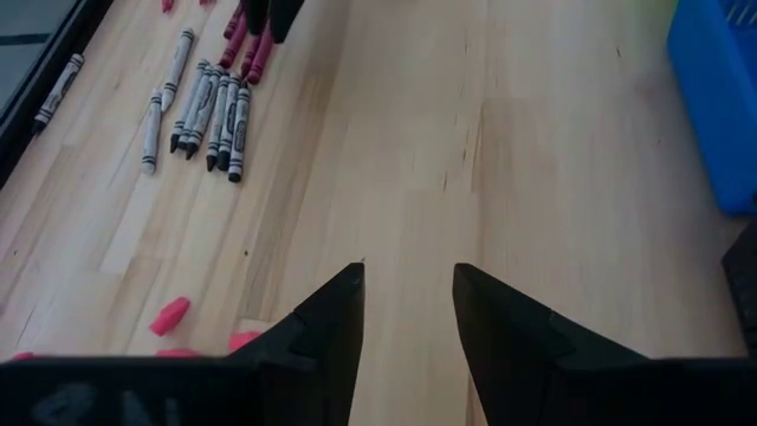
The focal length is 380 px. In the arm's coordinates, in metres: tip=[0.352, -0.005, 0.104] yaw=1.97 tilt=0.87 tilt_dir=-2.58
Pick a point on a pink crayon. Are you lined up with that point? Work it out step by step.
Pink crayon: at (230, 49)
Going straight down, the gripper lands at: (440, 350)
Offset right in the picture ≈ -0.158 m
Offset up in the picture ≈ 0.243 m
Picture right, in the arm's axes = (cos(yaw), sin(yaw)) = (cos(1.97), sin(1.97)) = (-0.389, 0.921)
Picture up, in the arm's axes = (-sin(yaw), cos(yaw)) = (-0.921, -0.389)
Move = offset right * picture right + offset up * picture up = -0.158 * (-0.389, 0.921) + 0.243 * (-0.921, -0.389) = (-0.162, -0.240) m
New position = tip + move = (0.352, -0.005) + (-0.162, -0.240) = (0.190, -0.245) m
Length of the move = sqrt((-0.162)^2 + (-0.240)^2) = 0.290 m
Lined up (within 0.02 m)? 0.290 >= 0.02, so no
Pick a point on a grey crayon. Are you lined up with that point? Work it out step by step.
Grey crayon: at (187, 34)
Going straight down, the gripper lands at: (440, 350)
Offset right in the picture ≈ -0.204 m
Offset up in the picture ≈ 0.271 m
Picture right, in the arm's axes = (cos(yaw), sin(yaw)) = (cos(1.97), sin(1.97)) = (-0.389, 0.921)
Picture up, in the arm's axes = (-sin(yaw), cos(yaw)) = (-0.921, -0.389)
Move = offset right * picture right + offset up * picture up = -0.204 * (-0.389, 0.921) + 0.271 * (-0.921, -0.389) = (-0.170, -0.293) m
New position = tip + move = (0.352, -0.005) + (-0.170, -0.293) = (0.182, -0.298) m
Length of the move = sqrt((-0.170)^2 + (-0.293)^2) = 0.339 m
Lined up (within 0.02 m)? 0.339 >= 0.02, so no
